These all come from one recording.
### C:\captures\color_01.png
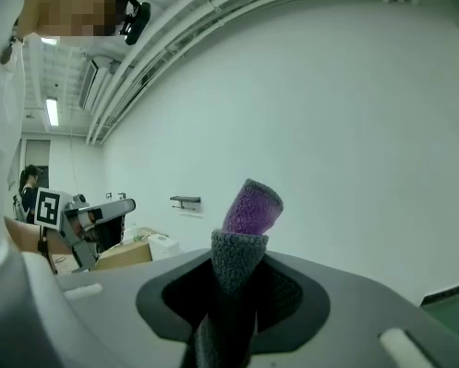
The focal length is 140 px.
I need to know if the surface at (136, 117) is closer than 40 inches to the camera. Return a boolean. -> False
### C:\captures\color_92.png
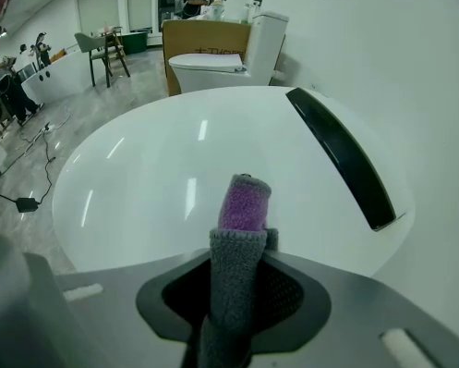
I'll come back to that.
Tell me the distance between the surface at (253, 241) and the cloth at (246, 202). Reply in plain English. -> The direct distance between the surface at (253, 241) and the cloth at (246, 202) works out to 1.0 inches.
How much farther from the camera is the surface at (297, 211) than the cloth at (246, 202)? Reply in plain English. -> Seen from the camera, the surface at (297, 211) lies further off than the cloth at (246, 202) by about 1.8 inches.
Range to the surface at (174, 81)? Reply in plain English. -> Looking through the camera, the surface at (174, 81) is about 36.6 inches away.
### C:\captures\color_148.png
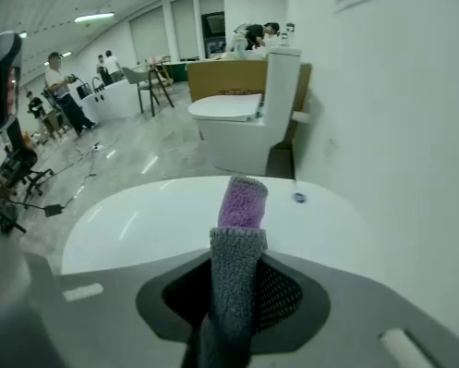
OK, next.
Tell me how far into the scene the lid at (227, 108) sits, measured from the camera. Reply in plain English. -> Measured from the camera, the lid at (227, 108) is 28.0 inches away.
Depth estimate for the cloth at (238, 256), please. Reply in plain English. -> The distance from the camera to the cloth at (238, 256) is 3.1 inches.
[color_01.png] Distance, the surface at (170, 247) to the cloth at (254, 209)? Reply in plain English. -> Between the surface at (170, 247) and the cloth at (254, 209), the distance is 47.6 inches.
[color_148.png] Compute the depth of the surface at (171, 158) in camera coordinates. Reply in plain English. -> Along the camera's viewing axis, the surface at (171, 158) is 44.7 inches out.
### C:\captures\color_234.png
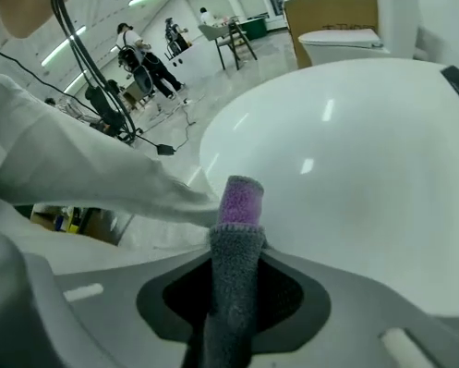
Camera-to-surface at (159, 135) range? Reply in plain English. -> The photo places the surface at (159, 135) at a depth of 60.5 inches.
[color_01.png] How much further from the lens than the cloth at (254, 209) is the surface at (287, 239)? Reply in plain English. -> The range offset of the surface at (287, 239) beyond the cloth at (254, 209) is 28.4 inches.
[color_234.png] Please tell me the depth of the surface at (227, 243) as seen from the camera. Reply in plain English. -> Measured from the camera, the surface at (227, 243) is 3.2 inches away.
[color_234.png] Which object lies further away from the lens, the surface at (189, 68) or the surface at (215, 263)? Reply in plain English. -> For the surface at (189, 68) versus the surface at (215, 263), the deeper object is the surface at (189, 68).
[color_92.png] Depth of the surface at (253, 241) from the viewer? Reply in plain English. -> The estimated depth of the surface at (253, 241) from the camera is 3.1 inches.
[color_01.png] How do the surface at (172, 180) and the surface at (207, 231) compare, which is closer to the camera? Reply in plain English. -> In the comparison between the surface at (172, 180) and the surface at (207, 231), the closer to the camera is the surface at (207, 231).
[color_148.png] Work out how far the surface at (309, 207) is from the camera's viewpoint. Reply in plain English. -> In camera coordinates, the surface at (309, 207) has a depth of 7.5 inches.
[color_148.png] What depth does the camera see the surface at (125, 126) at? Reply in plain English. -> The surface at (125, 126) has a depth from the camera of 68.1 inches.
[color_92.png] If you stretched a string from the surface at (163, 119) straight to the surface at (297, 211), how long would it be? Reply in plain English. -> The surface at (297, 211) lies at a distance from the surface at (163, 119) of about 10.1 inches.
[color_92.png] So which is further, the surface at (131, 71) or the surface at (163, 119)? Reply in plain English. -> Of the surface at (131, 71) and the surface at (163, 119), the camera is farther from the surface at (131, 71).
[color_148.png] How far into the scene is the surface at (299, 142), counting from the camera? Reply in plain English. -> In camera coordinates, the surface at (299, 142) has a depth of 33.0 inches.
